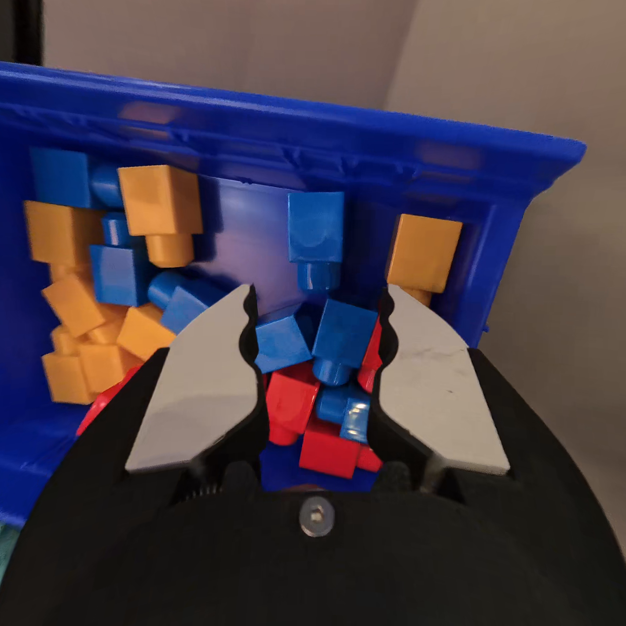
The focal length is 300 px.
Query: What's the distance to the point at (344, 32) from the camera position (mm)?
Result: About 164mm.
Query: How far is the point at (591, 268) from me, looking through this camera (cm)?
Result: Roughly 17.4cm.
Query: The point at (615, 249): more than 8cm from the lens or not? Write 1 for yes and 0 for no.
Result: 1
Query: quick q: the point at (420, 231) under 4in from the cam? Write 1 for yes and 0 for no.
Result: 0
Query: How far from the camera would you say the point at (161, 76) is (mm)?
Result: It's roughly 186mm from the lens.
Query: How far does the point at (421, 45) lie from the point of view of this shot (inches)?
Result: Its depth is about 6.3in.
